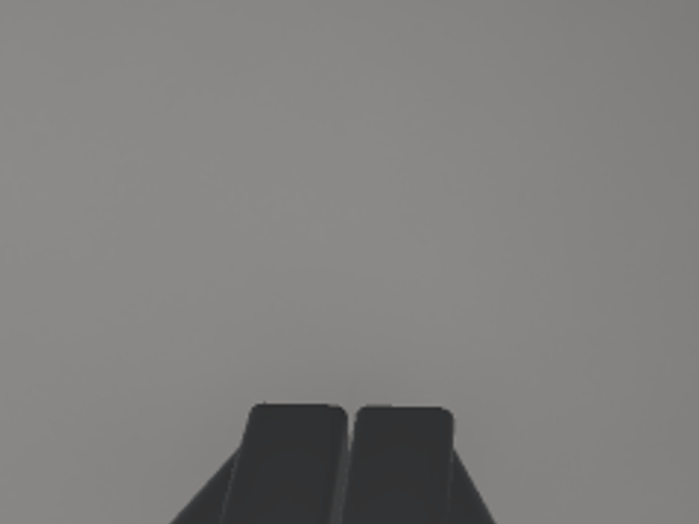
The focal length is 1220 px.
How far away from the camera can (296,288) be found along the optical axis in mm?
118

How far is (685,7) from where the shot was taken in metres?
0.117

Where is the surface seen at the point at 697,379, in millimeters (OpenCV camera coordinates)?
(36, 12, 122)

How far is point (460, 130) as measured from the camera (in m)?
0.117

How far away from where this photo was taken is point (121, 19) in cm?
11.3

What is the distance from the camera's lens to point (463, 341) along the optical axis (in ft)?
0.393

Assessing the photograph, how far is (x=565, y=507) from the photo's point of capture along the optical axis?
0.123m

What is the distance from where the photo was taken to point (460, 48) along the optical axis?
116 millimetres

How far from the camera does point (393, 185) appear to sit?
0.385ft

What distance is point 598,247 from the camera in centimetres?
12.0

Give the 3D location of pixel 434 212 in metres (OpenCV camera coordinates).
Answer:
(0.008, -0.005, 0.118)
